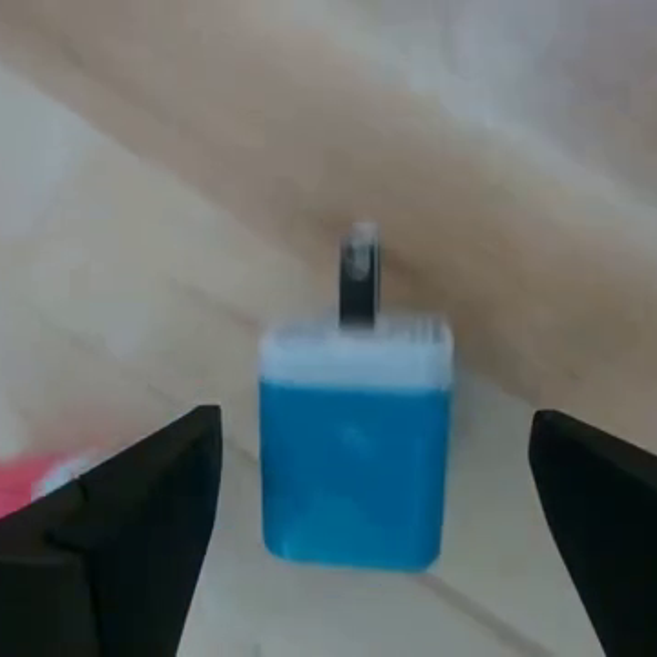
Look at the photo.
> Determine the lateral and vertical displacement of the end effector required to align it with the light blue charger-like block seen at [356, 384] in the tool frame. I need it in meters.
Left: 0.005 m / up: 0.014 m.
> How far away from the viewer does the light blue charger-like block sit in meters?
About 0.096 m.
